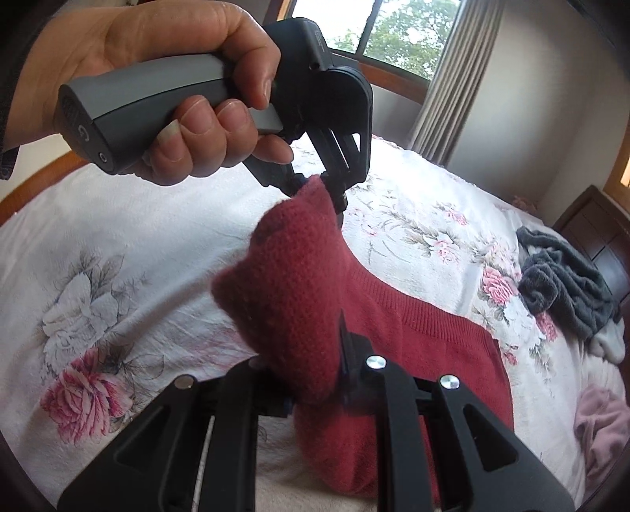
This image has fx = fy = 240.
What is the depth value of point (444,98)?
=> 116.0 cm
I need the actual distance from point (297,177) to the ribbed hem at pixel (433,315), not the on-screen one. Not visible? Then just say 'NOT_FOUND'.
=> 30.3 cm
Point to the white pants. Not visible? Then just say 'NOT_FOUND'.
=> NOT_FOUND
